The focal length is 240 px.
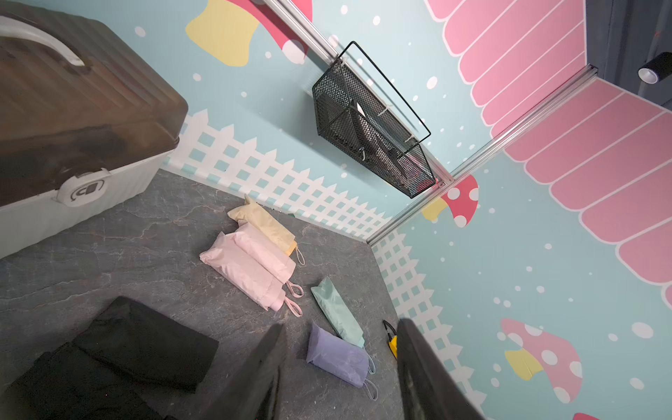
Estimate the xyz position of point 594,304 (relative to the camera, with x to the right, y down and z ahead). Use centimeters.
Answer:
(65.4, 24.2, 60.1)

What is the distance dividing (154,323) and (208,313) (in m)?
0.090

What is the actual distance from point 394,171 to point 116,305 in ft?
1.856

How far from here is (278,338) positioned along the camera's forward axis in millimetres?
82

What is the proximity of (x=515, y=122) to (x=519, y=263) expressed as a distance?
1.543 ft

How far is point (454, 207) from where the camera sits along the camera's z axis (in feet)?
3.008

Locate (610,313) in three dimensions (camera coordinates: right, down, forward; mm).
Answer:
(670, 252, 579)

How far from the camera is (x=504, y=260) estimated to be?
2.484ft

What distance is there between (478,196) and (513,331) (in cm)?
41.9

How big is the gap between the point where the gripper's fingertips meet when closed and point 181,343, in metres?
0.384

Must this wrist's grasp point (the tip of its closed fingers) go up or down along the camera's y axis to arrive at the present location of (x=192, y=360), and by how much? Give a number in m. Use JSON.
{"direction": "down", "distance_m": 0.169}

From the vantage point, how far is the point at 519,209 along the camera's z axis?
0.775 metres

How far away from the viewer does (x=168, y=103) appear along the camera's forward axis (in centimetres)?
34.9

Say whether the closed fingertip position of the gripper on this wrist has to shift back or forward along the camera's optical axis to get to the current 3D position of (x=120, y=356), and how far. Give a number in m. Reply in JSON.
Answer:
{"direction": "forward", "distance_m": 0.214}

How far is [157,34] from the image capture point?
16.32 inches

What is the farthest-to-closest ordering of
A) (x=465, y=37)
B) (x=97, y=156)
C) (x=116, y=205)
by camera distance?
(x=465, y=37) > (x=116, y=205) > (x=97, y=156)

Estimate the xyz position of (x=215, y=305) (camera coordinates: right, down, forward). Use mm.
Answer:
(-236, 181, 447)

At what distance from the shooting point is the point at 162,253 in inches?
17.12

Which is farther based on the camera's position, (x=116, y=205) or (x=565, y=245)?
(x=565, y=245)

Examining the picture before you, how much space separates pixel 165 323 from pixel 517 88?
105.5 centimetres

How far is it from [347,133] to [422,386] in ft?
1.425

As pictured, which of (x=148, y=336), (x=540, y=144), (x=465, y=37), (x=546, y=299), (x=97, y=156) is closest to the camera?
(x=97, y=156)

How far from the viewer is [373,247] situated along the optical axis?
1.107m

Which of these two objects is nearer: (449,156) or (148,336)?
(148,336)

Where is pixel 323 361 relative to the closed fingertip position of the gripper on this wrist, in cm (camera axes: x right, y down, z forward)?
(-3.4, 26.9, 41.6)

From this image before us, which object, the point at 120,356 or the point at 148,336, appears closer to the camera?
the point at 120,356

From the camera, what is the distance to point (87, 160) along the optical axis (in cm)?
28.1
